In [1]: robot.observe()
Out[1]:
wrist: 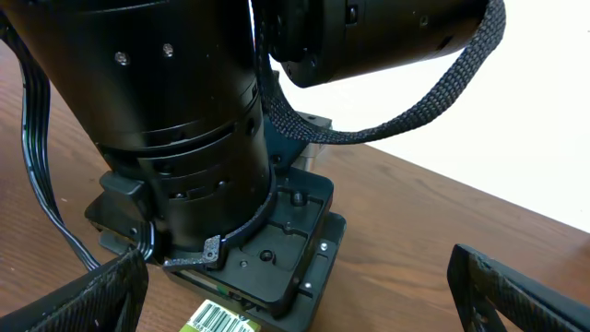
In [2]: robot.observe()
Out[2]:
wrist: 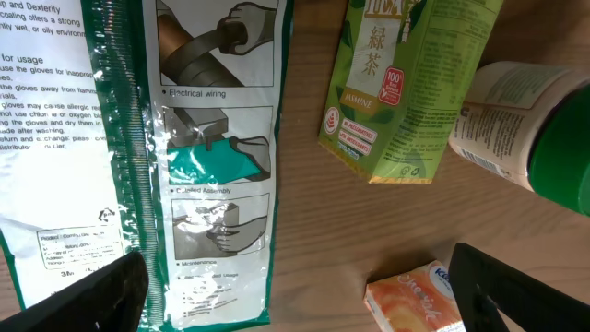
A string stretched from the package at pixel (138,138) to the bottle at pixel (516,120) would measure 7 inches.
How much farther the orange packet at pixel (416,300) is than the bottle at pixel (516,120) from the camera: 3 inches.
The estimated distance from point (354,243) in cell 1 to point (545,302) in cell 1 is 12 inches.
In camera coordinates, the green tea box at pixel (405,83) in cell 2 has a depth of 5 inches.
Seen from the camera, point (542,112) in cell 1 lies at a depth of 20 inches.
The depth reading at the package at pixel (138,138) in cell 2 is 5 inches.
